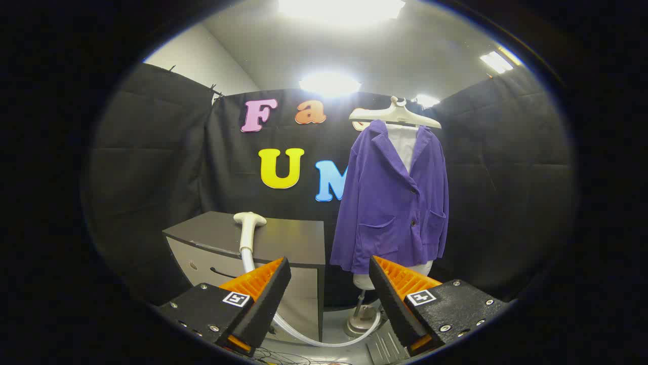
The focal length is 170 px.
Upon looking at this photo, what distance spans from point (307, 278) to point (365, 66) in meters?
2.755

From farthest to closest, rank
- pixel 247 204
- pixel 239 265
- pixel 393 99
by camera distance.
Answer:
pixel 247 204 → pixel 393 99 → pixel 239 265

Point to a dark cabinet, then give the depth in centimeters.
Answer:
(283, 238), 46.6 centimeters

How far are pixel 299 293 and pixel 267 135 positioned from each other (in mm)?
1071

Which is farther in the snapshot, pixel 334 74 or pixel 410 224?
pixel 334 74

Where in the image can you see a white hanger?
(395,115)

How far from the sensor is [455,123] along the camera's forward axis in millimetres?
810

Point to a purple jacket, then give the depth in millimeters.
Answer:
(392,203), 501 millimeters

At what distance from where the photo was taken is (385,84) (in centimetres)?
210.6

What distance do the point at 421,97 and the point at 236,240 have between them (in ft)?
10.812

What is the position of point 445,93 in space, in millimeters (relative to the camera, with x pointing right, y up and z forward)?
(2058, 1947, 1871)

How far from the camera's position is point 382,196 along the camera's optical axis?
50.3 centimetres

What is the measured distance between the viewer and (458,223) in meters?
0.724

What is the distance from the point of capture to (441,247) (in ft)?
1.594

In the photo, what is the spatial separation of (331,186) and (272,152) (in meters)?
0.475

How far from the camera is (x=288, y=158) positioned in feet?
3.468

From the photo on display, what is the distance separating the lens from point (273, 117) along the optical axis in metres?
1.053

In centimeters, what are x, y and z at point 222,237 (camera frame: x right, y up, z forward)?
(-32.2, -16.7, 40.9)

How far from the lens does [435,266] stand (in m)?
0.789

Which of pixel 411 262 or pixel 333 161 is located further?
pixel 333 161
